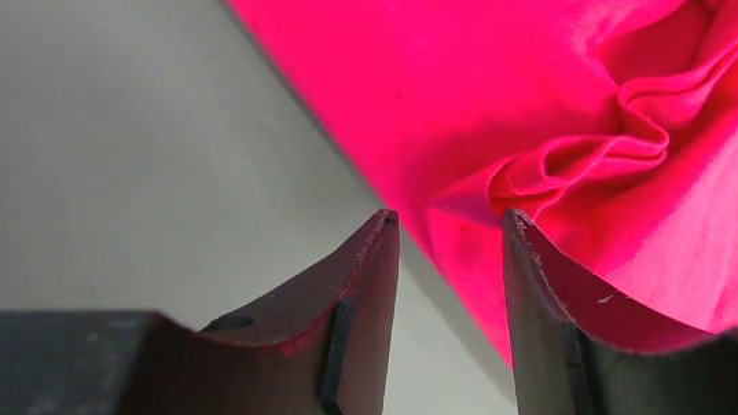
tool tip to the pink t-shirt @ (576, 154) (cm) = 4.4
